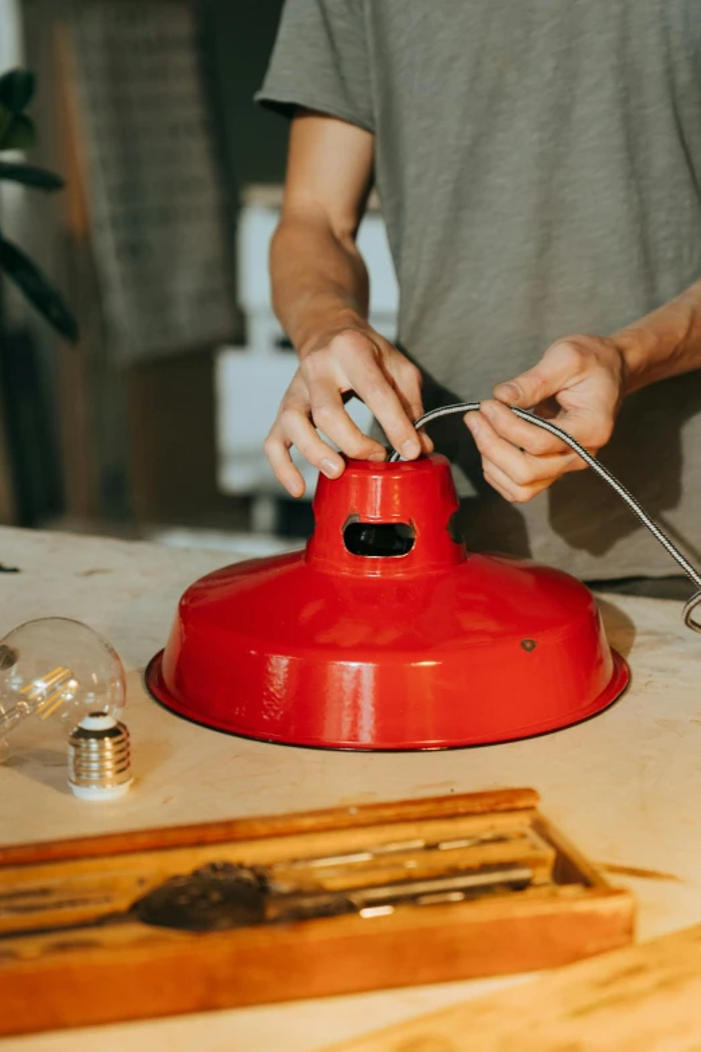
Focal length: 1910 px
1. please estimate depth for the bulb socket
882 mm
2. Checking: how far is the red lampshade at column 388, row 629 from the bulb socket at column 100, row 758?
162 mm
3. Where along the depth axis is the red lampshade, counting from the camera?
954 mm
4. The point at column 415, row 49 closer than 900 mm to the lens? Answer yes or no.
No
5. Identify the one closer to the camera: the point at column 689, row 695 or the point at column 477, row 118.
The point at column 689, row 695
6. I need to know if the point at column 500, row 308 is closer than 2000 mm to the camera. Answer yes or no.
Yes
7. distance the point at column 689, row 695 and the point at column 477, row 118
430 mm
8. Based on this photo, what's the distance between the point at column 415, row 49 and the point at column 500, row 308?
177 mm
